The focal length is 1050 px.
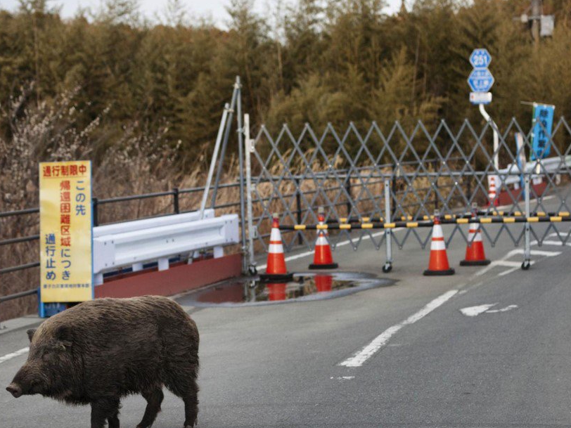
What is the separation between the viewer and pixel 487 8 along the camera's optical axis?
1393 inches

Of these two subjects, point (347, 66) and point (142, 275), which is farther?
point (347, 66)

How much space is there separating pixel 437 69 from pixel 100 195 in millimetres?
20073

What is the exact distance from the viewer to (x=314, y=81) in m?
29.6

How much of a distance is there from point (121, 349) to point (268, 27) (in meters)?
27.2

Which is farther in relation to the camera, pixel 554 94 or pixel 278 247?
pixel 554 94

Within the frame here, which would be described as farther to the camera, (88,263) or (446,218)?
(446,218)

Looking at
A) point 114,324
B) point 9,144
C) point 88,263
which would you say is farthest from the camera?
point 9,144

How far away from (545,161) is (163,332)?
2780 centimetres

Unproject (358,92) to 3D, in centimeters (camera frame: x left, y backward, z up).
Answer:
(-220, -3143, 364)

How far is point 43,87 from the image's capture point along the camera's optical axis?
29214 millimetres

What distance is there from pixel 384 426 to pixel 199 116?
24.9 m

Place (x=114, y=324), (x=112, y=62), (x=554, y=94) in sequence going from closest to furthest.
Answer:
1. (x=114, y=324)
2. (x=112, y=62)
3. (x=554, y=94)

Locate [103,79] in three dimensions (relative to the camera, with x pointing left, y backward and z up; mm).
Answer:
(5208, -30306, 3869)

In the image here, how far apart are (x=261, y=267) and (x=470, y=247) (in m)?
3.09

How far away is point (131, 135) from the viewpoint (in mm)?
28076

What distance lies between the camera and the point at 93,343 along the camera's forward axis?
19.4ft

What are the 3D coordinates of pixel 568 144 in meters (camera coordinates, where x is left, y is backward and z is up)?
(-10.23, -37.72, 2.52)

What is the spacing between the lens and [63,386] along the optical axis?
576cm

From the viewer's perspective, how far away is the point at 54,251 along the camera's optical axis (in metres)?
10.9

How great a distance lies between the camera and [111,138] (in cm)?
2760

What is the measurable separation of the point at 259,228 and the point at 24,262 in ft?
18.0

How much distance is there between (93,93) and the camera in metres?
30.3
